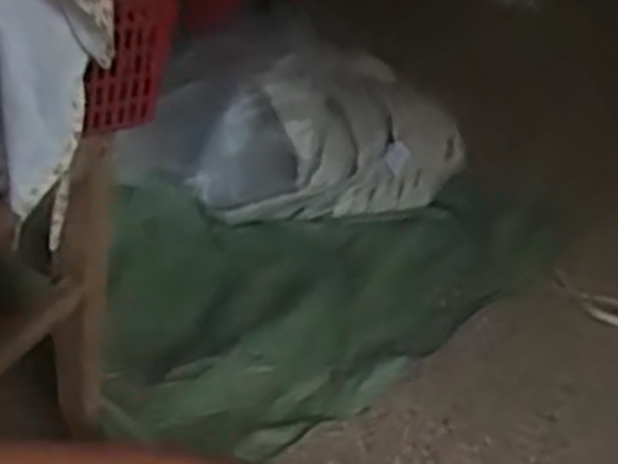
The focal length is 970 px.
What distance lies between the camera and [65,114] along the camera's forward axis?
24.37 inches

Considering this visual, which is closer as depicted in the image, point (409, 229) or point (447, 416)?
point (447, 416)

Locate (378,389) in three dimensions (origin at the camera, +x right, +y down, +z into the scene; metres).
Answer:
(0.082, 0.188, 1.148)

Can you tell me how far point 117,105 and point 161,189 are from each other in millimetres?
574

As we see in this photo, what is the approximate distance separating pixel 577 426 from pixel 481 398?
0.401 feet

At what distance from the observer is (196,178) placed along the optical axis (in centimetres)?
128.6

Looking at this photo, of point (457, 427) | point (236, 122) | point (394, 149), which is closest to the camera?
point (457, 427)

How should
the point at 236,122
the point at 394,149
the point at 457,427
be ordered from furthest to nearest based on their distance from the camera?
the point at 394,149 → the point at 236,122 → the point at 457,427

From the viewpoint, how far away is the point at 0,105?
0.591 m

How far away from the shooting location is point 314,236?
4.495 feet

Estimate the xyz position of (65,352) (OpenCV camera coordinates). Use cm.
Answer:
(-22.7, 11.3, 91.6)

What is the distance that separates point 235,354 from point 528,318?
1.408ft

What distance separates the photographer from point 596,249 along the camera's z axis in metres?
1.439

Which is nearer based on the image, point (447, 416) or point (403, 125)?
point (447, 416)

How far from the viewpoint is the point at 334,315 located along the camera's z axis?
1228 mm

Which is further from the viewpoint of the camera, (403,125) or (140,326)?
(403,125)

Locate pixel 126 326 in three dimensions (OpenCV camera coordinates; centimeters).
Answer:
(-22.0, 11.4, 118.1)

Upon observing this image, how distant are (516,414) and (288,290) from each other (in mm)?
341

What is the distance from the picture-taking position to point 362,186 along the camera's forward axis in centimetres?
141.0

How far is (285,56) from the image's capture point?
4.288 ft

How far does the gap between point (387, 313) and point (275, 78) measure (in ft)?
1.175

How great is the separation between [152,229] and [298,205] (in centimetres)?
20.7

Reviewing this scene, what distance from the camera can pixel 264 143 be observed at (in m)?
1.271
